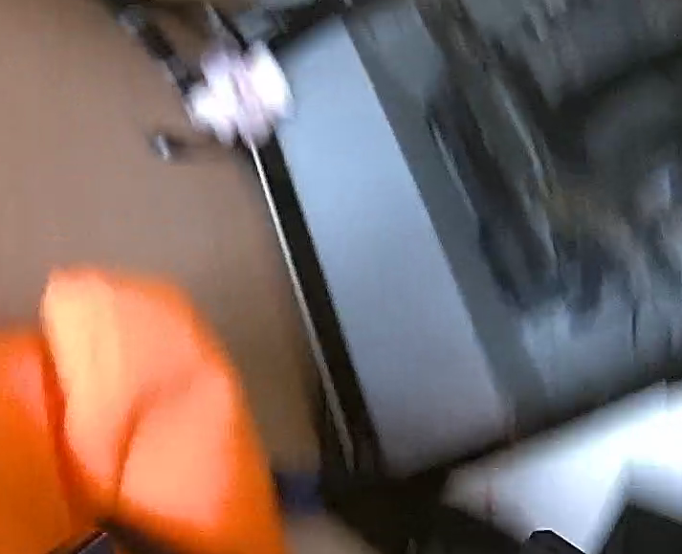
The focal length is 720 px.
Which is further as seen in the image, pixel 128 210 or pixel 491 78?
pixel 491 78

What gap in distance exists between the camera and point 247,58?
19.29 inches

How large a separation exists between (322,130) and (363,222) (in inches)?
3.03

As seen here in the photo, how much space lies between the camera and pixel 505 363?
0.399 meters

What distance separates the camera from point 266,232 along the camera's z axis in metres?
0.513

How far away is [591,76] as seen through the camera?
0.413 metres

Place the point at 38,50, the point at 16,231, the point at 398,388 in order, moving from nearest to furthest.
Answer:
the point at 16,231
the point at 38,50
the point at 398,388

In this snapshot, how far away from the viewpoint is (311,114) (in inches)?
19.67

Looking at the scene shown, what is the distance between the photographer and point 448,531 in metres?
0.232

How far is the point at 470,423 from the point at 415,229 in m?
0.123

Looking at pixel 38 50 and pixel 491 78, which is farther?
pixel 491 78

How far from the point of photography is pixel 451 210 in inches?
17.17

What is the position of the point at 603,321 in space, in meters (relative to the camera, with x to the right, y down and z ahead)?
(0.144, 0.021, 0.379)

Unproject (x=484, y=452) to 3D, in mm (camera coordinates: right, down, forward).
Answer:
(81, 97, 393)

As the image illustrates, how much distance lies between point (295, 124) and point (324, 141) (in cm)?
2.9

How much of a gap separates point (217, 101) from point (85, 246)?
0.589ft

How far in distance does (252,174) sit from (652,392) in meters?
0.321

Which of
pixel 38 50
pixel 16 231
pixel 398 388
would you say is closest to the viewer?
pixel 16 231

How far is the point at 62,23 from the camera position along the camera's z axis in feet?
1.304

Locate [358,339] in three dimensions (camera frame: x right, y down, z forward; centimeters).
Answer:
(1.1, 3.8, 44.8)

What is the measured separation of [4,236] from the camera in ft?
0.934

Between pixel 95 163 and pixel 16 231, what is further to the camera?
pixel 95 163

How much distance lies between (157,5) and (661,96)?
0.341 m
